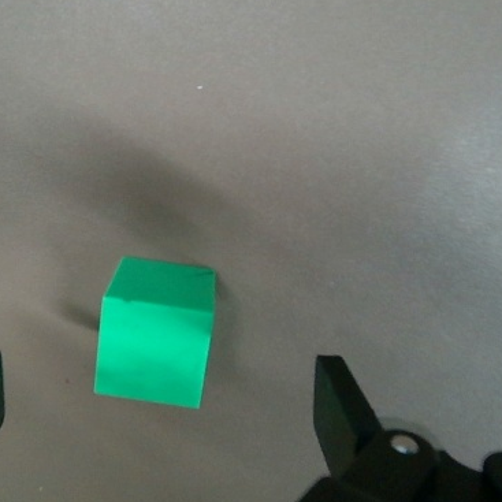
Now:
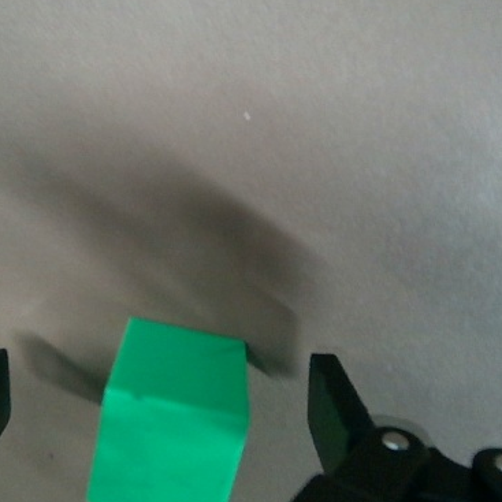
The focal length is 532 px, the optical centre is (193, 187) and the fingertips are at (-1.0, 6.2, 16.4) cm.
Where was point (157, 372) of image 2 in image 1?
[140, 290]
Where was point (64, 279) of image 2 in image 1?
[63, 236]
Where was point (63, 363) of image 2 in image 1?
[68, 303]
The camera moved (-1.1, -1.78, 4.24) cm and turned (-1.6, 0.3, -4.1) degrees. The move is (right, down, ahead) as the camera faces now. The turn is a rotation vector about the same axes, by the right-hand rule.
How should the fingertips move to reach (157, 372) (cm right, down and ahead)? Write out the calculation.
Same point in image 1: (140, 290)
Lens distortion: small
Corrected for the turn = (140, 290) rotated by (1.6, -0.3, 4.1) degrees = (131, 271)
Parallax in y = 271 − 372 = -101 px
Pixels from centre = 271 − 187 = 84 px
Depth = (focal length × move down − pixels from centre × move ahead) ÷ parallax = (532 × (-1.78) − 84 × 4.24) ÷ (-101) = (-946.96 − 356.16) ÷ (-101) = -1303.12 ÷ (-101) = 12.9 cm
Right of the camera = (x − centre x) × depth ÷ focal length = (157 − 193) × 12.9 ÷ 532 = -0.9 cm
Down from the camera = (y − centre y) × depth ÷ focal length = (372 − 187) × 12.9 ÷ 532 = 4.5 cm
From the fingertips = (right, down, depth) − fingertips = (-0.9, 4.5, 12.9) − (-1.0, 6.2, 16.4) = (0.1, -1.7, -3.5) cm
Between the fingers? no
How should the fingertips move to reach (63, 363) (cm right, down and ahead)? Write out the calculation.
Same point in image 1: (68, 303)
Lens distortion: small
Corrected for the turn = (68, 303) rotated by (1.6, -0.3, 4.1) degrees = (58, 278)
Parallax in y = 278 − 363 = -85 px
Pixels from centre = 278 − 187 = 91 px
Depth = (focal length × move down − pixels from centre × move ahead) ÷ parallax = (532 × (-1.78) − 91 × 4.24) ÷ (-85) = (-946.96 − 385.84) ÷ (-85) = -1332.8 ÷ (-85) = 15.7 cm
Right of the camera = (x − centre x) × depth ÷ focal length = (63 − 193) × 15.7 ÷ 532 = -3.8 cm
Down from the camera = (y − centre y) × depth ÷ focal length = (363 − 187) × 15.7 ÷ 532 = 5.2 cm
From the fingertips = (right, down, depth) − fingertips = (-3.8, 5.2, 15.7) − (-1.0, 6.2, 16.4) = (-2.8, -1.0, -0.7) cm
Between the fingers? maybe
